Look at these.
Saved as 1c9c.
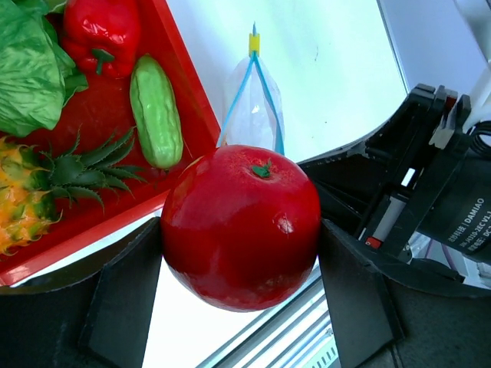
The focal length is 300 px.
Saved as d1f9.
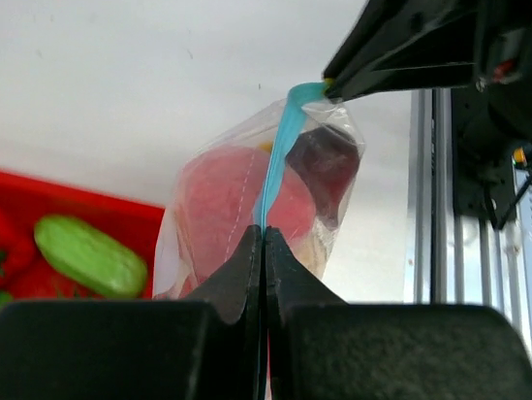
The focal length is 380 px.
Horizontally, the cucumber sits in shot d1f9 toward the left.
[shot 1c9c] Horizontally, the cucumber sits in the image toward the left.
